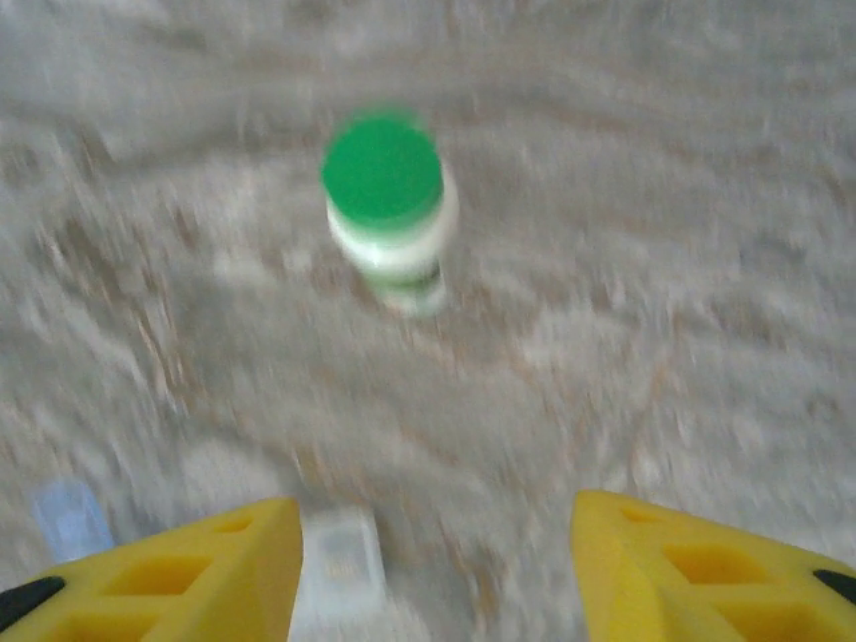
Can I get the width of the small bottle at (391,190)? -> 4.7 centimetres
